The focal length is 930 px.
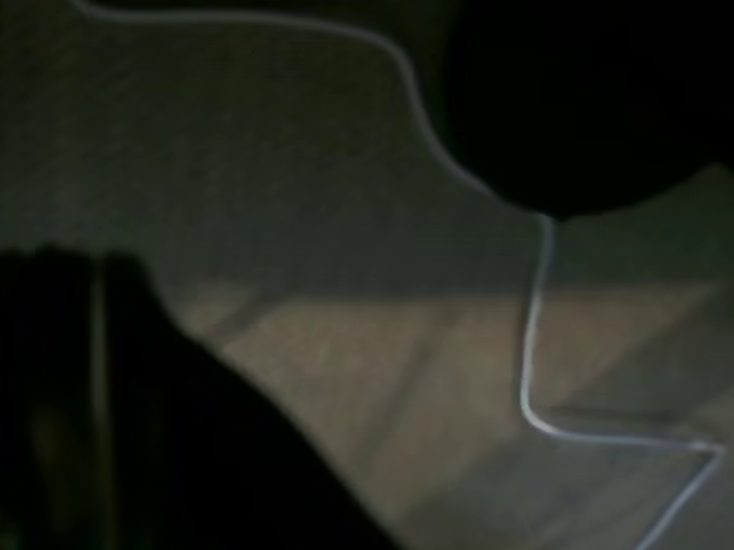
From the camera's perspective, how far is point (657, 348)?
75.8 centimetres

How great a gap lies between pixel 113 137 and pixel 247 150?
80 mm

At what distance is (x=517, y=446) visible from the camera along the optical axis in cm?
78.0

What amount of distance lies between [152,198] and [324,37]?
0.435 feet

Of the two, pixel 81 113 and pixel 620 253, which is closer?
pixel 81 113

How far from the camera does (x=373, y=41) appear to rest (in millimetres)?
554

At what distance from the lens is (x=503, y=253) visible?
66.9 cm

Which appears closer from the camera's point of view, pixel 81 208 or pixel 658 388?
pixel 81 208

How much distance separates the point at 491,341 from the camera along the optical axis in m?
0.713

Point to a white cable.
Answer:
[530, 341]

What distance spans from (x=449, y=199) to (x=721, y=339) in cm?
26.1

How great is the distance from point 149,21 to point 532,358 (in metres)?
0.379

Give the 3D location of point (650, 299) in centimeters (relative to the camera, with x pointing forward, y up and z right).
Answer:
(73.0, -2.1, 18.7)

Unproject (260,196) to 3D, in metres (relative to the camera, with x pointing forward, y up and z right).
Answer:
(0.589, 0.049, -0.067)

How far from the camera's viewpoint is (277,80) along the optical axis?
549 mm

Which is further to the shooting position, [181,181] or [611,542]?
[611,542]

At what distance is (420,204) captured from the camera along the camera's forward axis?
629 millimetres

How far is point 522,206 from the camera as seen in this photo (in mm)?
640
